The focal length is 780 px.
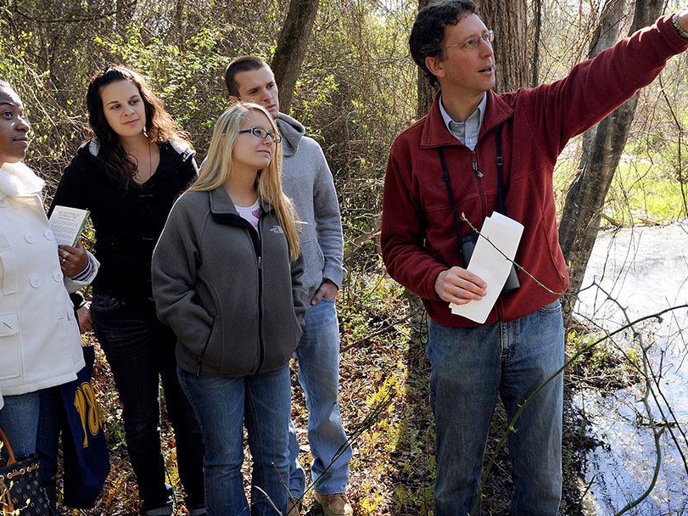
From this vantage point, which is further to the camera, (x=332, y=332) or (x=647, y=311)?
(x=647, y=311)

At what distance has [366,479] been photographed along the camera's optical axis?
4138mm

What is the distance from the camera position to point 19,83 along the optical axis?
18.5 feet

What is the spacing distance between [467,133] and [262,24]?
6.87m

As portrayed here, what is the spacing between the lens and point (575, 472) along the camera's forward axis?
4.63m

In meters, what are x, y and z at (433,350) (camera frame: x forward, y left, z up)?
(2.71, -0.32, -0.32)

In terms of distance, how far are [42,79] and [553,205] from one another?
187 inches

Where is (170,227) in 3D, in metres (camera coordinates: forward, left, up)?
(2.94, 0.63, 0.11)

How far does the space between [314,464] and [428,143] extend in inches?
68.8

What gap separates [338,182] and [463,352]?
618cm

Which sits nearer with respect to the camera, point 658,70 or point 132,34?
point 658,70

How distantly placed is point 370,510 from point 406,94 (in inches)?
243

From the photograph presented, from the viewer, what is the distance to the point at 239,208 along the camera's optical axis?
305cm

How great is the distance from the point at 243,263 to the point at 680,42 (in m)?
1.67

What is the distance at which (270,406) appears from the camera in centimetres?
310

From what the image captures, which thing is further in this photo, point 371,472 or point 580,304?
point 580,304

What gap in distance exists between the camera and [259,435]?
10.2ft

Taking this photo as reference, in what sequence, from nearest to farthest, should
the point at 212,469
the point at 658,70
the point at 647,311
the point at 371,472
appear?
the point at 658,70
the point at 212,469
the point at 371,472
the point at 647,311

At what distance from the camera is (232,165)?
9.97 ft

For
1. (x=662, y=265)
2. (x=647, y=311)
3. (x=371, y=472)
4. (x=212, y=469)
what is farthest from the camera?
(x=662, y=265)

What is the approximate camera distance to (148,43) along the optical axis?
312 inches

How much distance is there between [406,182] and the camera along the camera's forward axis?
278cm

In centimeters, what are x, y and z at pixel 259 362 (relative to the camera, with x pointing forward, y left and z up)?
(295, 31, -39)
